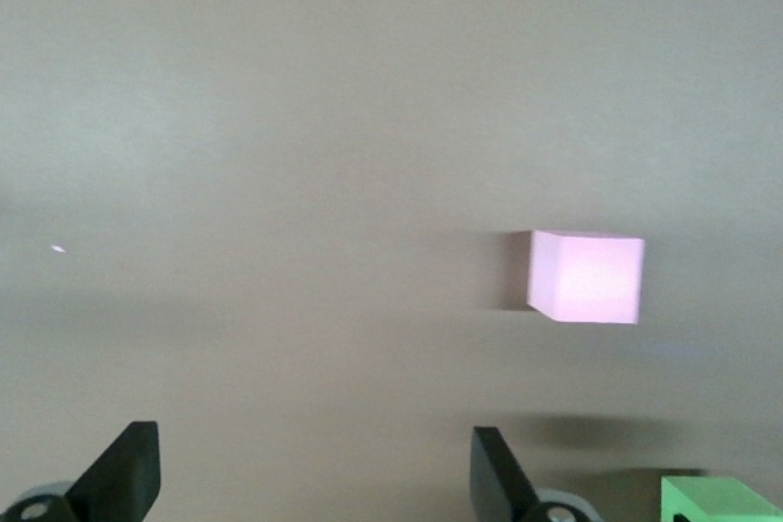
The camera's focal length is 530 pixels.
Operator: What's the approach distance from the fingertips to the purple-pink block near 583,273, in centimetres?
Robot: 22.1 cm.
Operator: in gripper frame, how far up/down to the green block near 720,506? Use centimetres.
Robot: Down by 15.9 cm.
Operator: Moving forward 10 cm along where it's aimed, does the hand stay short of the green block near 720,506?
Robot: Yes.
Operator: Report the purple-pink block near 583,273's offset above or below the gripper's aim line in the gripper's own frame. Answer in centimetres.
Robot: Up by 2.8 cm.
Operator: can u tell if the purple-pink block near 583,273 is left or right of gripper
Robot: Right.
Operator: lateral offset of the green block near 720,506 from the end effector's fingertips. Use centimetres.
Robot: Right by 30.2 cm.
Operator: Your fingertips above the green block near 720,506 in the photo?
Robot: Yes.
